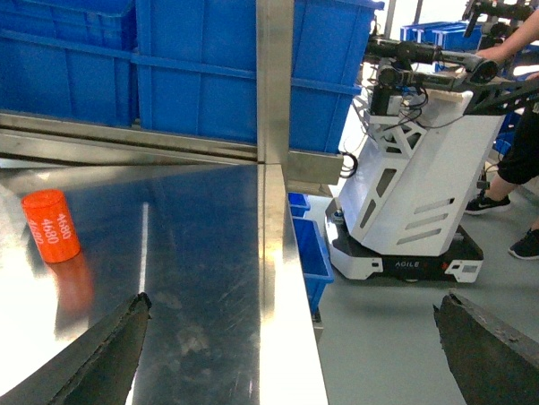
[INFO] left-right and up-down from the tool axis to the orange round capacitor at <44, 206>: 26 cm left, then 12 cm down
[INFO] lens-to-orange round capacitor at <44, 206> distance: 42 cm
